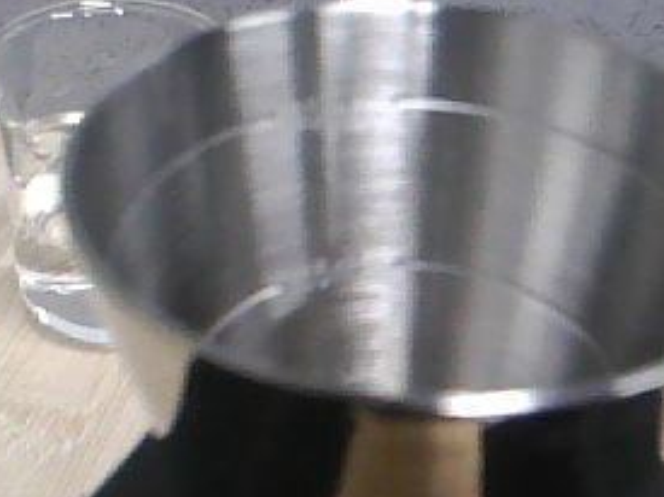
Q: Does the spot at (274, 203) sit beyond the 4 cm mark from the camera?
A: yep
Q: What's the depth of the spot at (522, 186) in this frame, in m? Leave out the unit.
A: 0.101
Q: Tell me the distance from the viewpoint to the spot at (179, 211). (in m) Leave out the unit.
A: 0.096
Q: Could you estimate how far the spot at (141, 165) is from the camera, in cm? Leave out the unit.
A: 9.0
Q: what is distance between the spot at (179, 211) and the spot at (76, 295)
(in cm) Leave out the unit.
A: 17.1
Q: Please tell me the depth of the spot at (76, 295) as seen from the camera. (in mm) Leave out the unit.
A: 261
